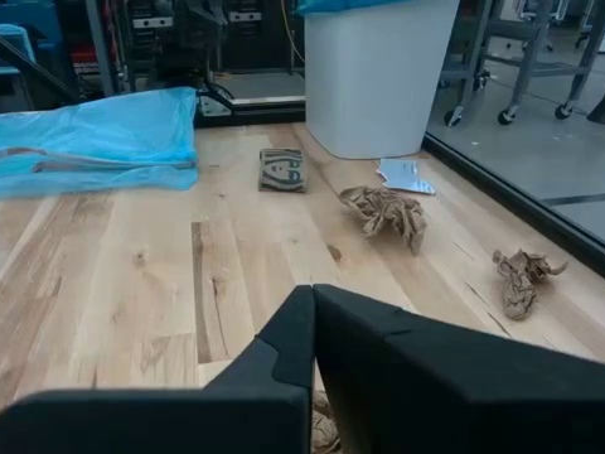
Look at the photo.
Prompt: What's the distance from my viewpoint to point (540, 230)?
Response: about 0.449 m

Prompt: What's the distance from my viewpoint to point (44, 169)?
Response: about 0.493 m

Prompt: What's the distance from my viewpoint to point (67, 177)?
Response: about 0.490 m

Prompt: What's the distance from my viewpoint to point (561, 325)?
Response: about 0.332 m

